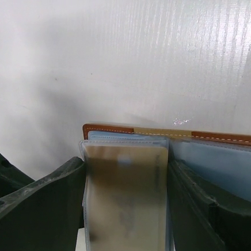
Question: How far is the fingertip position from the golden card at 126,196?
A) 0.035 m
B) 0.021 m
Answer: B)

